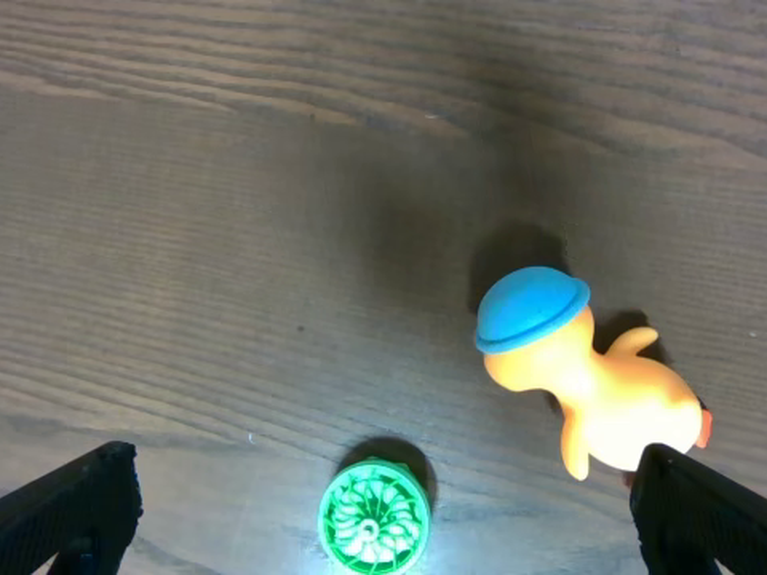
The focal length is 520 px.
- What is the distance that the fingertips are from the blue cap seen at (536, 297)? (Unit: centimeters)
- It measures 13.9 cm.
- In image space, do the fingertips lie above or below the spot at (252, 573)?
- In the 2D image, the fingertips are above the spot at (252, 573).
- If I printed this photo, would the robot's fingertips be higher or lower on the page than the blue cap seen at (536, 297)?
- In the photo, the robot's fingertips appear lower than the blue cap seen at (536, 297).
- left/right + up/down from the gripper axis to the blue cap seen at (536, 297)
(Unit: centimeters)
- It's 6.6 cm right and 2.5 cm down.
